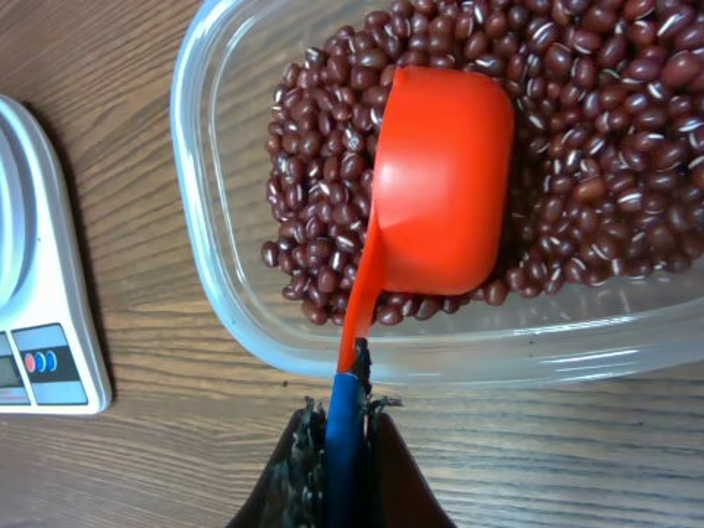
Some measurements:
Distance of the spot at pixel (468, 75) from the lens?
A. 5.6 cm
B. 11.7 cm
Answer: B. 11.7 cm
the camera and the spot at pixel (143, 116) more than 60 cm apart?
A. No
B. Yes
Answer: A. No
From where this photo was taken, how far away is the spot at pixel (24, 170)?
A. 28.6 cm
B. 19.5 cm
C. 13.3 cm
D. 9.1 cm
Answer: A. 28.6 cm
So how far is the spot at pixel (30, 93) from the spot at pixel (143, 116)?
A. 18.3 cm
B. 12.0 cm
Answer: B. 12.0 cm
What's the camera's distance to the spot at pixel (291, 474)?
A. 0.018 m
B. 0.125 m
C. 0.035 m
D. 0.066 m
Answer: D. 0.066 m
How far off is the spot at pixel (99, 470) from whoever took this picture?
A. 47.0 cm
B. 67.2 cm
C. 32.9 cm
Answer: C. 32.9 cm
